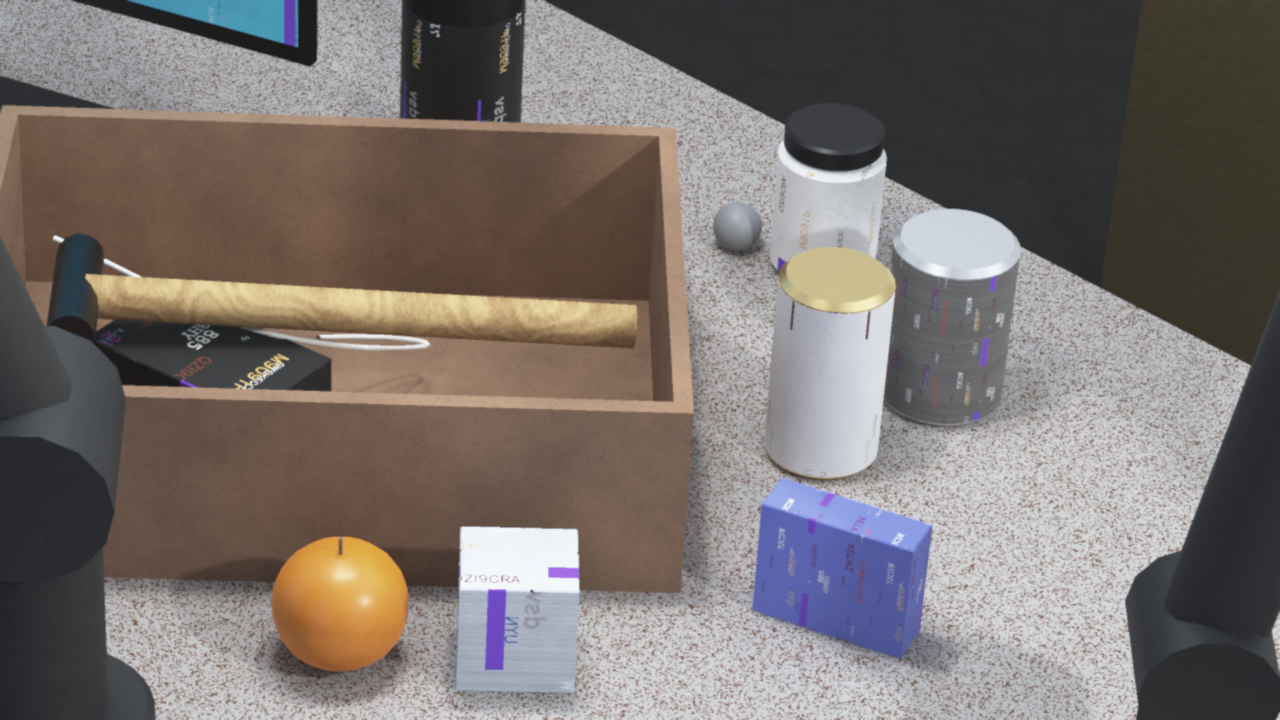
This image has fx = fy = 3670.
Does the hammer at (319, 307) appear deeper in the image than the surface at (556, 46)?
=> no
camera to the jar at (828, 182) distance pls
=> around 2.23 m
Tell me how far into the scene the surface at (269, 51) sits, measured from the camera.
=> around 2.20 m
